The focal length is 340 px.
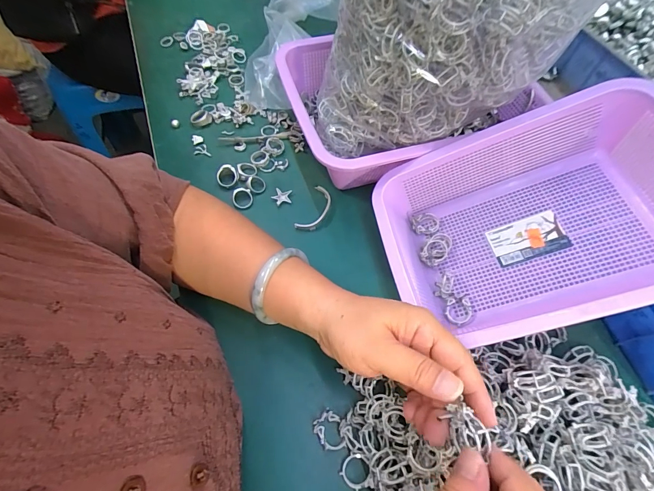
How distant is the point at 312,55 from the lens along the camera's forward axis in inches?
17.27

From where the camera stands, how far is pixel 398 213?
1.253 feet

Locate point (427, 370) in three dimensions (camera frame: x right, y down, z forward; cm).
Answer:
(6.2, 7.6, 20.7)

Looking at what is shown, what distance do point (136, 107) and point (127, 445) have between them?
93.3 centimetres

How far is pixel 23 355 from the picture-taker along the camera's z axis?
6.32 inches

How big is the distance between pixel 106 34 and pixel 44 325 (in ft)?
2.65

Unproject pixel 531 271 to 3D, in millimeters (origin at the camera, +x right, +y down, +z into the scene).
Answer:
(205, 26, 340)

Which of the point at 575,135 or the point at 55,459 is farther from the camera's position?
the point at 575,135

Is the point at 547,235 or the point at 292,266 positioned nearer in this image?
the point at 292,266

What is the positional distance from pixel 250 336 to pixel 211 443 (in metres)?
0.11

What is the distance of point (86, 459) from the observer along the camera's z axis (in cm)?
16.8

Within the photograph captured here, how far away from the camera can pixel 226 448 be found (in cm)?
24.4

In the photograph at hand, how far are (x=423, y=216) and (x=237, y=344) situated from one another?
0.24 m

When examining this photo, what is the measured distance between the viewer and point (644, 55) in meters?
0.53

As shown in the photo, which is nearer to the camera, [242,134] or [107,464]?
[107,464]

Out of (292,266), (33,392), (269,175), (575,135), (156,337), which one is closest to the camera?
(33,392)

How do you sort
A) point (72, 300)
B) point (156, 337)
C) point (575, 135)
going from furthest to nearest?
1. point (575, 135)
2. point (156, 337)
3. point (72, 300)

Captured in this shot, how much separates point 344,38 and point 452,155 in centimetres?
15.8

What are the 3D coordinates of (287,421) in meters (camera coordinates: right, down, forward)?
(-0.035, 0.156, 0.301)

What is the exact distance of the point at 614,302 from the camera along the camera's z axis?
9.66 inches

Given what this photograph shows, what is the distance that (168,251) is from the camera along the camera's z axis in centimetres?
27.3

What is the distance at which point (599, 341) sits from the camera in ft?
1.13

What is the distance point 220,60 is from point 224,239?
1.206ft
